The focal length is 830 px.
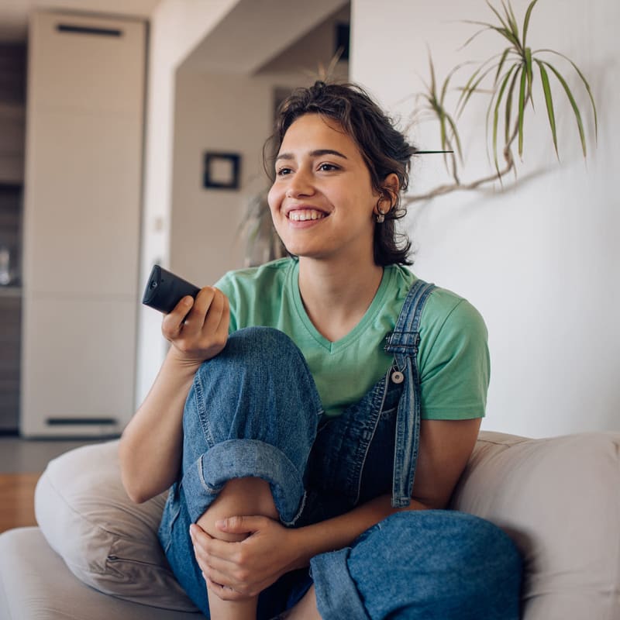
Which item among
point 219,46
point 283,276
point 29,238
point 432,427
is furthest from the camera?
point 29,238

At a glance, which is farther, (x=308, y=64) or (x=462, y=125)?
(x=308, y=64)

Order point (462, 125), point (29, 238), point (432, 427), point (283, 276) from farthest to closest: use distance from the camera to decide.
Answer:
1. point (29, 238)
2. point (462, 125)
3. point (283, 276)
4. point (432, 427)

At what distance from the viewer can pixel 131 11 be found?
5234 millimetres

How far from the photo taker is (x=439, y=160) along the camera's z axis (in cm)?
233

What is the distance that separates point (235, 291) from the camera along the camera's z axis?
1.58 m

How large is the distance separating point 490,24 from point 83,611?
1.62 meters

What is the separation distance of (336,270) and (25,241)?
4.42 metres

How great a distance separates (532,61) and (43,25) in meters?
4.12

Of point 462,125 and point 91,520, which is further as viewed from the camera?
point 462,125

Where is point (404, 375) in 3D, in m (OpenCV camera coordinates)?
(0.16, 0.11, 1.41)

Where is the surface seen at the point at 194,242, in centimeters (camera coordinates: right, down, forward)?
(-66, -39, 480)

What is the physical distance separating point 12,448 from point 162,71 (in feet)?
8.00

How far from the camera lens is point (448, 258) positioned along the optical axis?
89.7 inches

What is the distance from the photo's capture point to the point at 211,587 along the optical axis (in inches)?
51.1

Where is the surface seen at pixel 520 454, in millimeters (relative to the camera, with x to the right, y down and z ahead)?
(332, 228, 1312)

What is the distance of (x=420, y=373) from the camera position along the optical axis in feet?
4.67

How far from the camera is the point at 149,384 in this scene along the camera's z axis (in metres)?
5.11

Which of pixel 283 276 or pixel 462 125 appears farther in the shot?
pixel 462 125

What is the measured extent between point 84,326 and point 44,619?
4114 mm

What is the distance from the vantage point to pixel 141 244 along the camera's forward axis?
5484 mm

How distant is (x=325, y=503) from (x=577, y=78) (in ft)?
3.39

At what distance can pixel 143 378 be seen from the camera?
527cm
